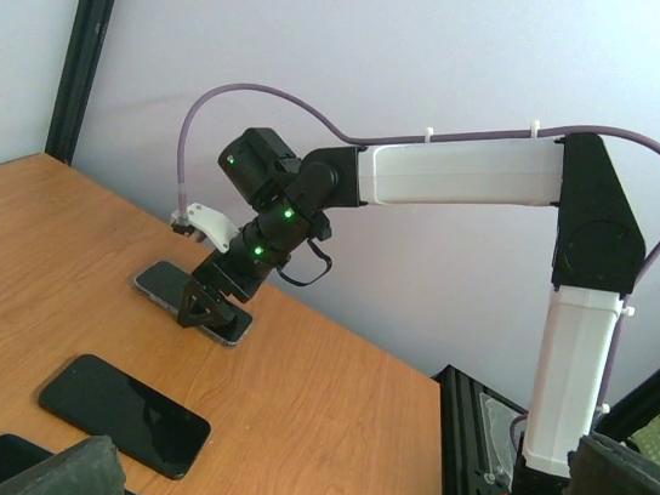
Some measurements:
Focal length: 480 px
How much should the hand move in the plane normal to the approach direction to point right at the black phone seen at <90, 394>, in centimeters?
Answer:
23.1 cm to the left, 19.6 cm down
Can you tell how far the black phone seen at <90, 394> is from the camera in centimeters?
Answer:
approx. 43.4 cm
